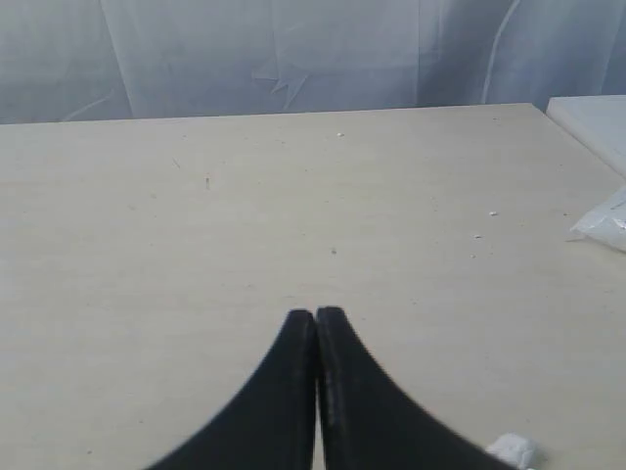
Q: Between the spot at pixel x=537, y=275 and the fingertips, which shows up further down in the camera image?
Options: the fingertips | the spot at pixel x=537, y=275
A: the fingertips
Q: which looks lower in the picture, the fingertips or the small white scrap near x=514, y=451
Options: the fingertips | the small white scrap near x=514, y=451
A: the small white scrap near x=514, y=451
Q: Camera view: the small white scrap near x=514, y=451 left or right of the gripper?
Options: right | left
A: right
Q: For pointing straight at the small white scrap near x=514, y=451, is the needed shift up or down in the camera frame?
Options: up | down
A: down
